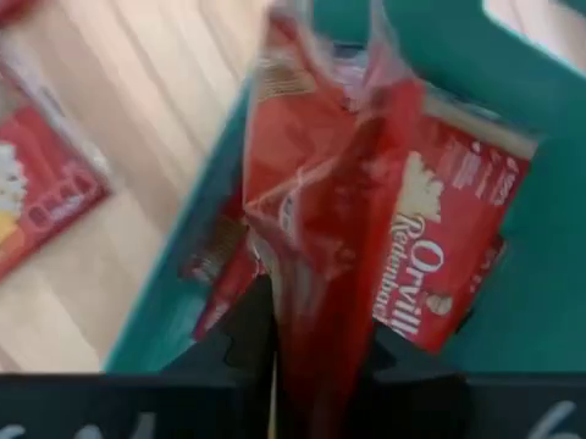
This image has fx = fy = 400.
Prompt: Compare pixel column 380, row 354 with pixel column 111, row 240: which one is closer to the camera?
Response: Checking pixel column 380, row 354 against pixel column 111, row 240, the one with less depth is pixel column 380, row 354.

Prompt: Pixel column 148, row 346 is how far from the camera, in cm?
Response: Along the camera's viewing axis, pixel column 148, row 346 is 22 centimeters out.

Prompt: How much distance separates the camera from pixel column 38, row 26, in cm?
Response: From the look of it, pixel column 38, row 26 is 21 centimeters from the camera.

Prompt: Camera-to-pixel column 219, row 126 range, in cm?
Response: The distance from the camera to pixel column 219, row 126 is 24 centimeters.

